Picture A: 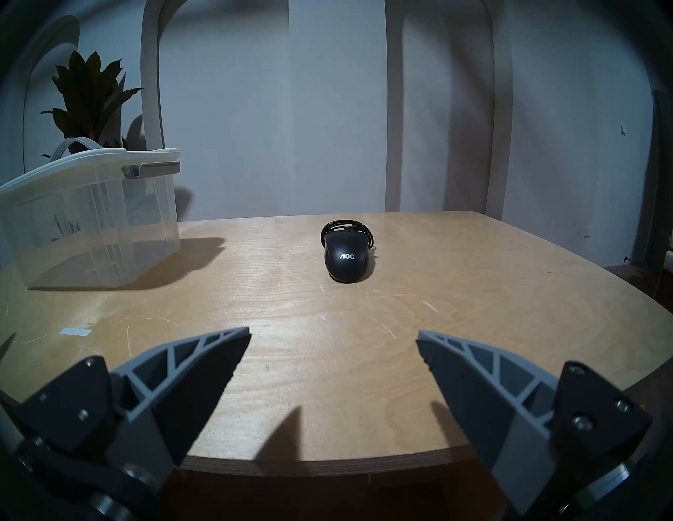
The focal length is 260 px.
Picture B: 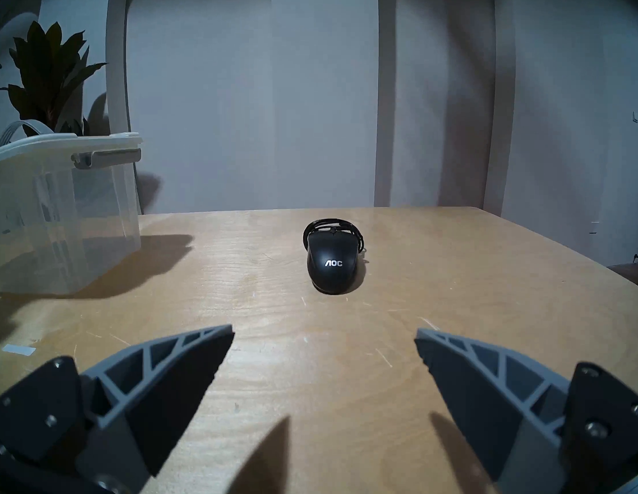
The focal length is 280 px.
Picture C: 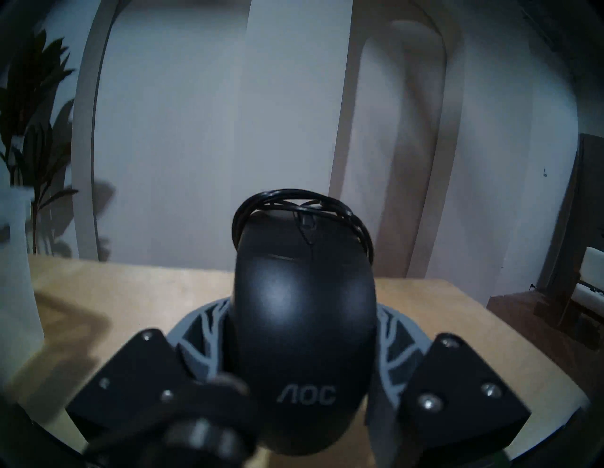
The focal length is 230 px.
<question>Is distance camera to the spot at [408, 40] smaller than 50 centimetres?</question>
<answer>Nope</answer>
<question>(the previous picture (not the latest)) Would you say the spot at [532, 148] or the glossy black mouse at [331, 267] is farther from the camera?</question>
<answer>spot at [532, 148]</answer>
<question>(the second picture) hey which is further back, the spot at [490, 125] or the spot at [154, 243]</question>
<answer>spot at [490, 125]</answer>
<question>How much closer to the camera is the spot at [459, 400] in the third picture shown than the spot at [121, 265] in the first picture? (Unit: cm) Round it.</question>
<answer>24</answer>
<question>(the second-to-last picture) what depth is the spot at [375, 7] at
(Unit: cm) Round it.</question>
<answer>115</answer>
